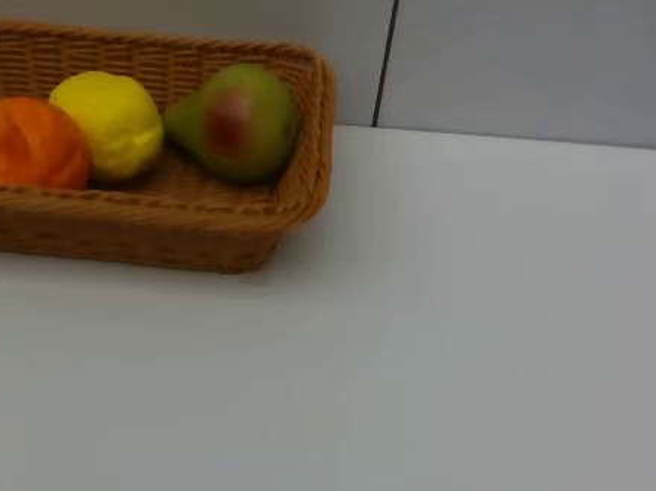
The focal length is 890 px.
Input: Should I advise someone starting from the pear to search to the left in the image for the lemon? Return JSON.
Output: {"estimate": "yes"}
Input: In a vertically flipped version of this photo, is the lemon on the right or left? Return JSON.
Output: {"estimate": "left"}
